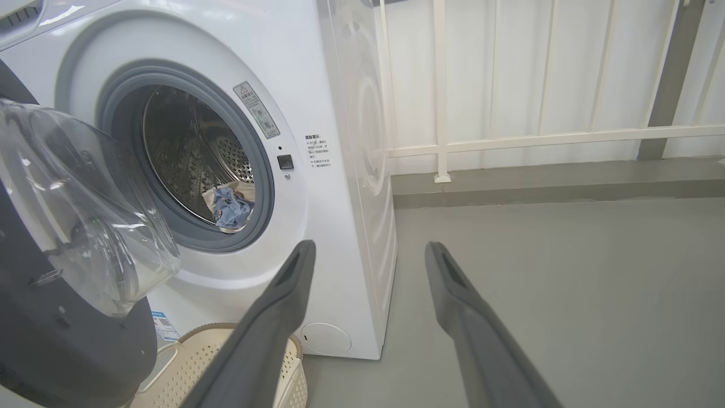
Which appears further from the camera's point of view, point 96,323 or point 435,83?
point 435,83

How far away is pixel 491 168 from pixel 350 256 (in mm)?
1169

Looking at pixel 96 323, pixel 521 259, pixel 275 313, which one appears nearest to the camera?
pixel 275 313

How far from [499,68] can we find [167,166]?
4.108ft

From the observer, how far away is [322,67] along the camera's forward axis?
0.342 m

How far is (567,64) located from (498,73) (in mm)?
258

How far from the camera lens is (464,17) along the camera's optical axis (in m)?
1.098

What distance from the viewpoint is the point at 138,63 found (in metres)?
0.406

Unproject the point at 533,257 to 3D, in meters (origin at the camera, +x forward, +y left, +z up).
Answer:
(0.856, -0.549, -0.103)

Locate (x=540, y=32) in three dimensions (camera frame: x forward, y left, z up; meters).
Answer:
(1.047, -0.712, 0.752)

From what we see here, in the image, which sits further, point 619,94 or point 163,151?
point 619,94

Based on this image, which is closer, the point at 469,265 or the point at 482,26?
the point at 469,265

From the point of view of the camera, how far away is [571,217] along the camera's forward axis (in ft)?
3.357

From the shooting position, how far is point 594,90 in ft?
3.559

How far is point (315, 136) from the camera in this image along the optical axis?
38.5cm

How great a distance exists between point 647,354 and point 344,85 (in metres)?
0.780

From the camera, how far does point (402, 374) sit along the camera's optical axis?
1.930ft

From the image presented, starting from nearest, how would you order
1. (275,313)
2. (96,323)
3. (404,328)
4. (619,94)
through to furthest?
(275,313)
(96,323)
(404,328)
(619,94)

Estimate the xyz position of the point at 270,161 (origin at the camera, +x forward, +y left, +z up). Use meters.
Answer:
(0.439, 0.139, 0.100)

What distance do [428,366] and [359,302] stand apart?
0.761 ft

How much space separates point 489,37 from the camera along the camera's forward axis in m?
1.103

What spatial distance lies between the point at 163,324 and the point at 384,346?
563mm

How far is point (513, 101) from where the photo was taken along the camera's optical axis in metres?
1.177
